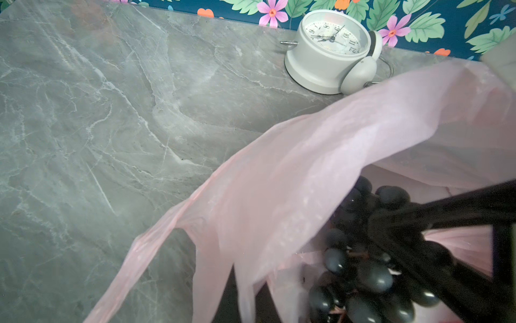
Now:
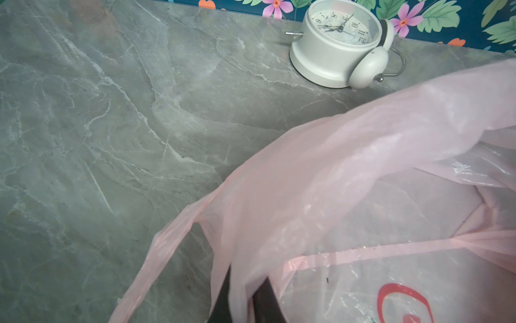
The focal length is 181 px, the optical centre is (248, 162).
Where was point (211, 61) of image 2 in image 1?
[209, 67]
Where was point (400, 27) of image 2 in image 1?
[389, 37]
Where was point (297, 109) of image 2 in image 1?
[292, 114]
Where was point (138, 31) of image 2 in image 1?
[138, 37]
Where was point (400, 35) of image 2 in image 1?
[389, 44]
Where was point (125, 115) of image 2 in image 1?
[126, 118]
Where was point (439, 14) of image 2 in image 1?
[425, 25]
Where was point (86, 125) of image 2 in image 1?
[88, 128]
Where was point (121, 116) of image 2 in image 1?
[122, 120]
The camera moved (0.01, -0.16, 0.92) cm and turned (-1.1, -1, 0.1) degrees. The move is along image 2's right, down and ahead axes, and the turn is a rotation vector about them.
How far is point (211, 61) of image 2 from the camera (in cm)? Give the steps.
Match in image 1: (209, 67)
Lens distortion: small, but non-square pixels can throw off triangulation
Depth by eye ≈ 26.2 cm
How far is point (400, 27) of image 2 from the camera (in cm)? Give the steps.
Match in image 1: (389, 37)
Lens distortion: small, but non-square pixels can throw off triangulation
Depth by eye ≈ 35.4 cm
